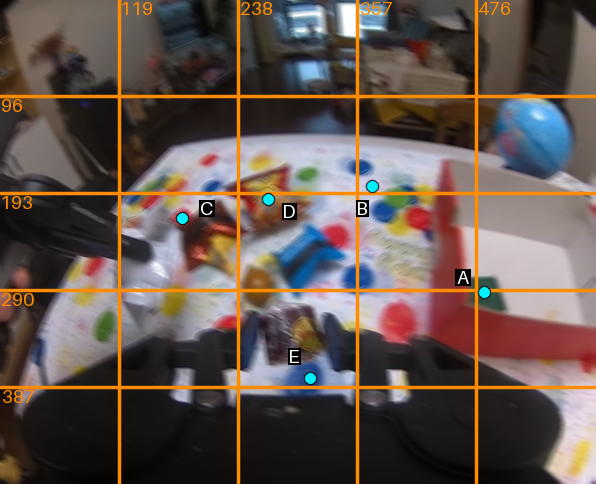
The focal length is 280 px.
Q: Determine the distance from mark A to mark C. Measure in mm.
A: ~477 mm
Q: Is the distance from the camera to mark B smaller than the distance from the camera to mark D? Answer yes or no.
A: No
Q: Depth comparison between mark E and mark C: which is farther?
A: Mark C
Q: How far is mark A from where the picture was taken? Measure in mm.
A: ~281 mm
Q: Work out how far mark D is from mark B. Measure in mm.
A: ~186 mm
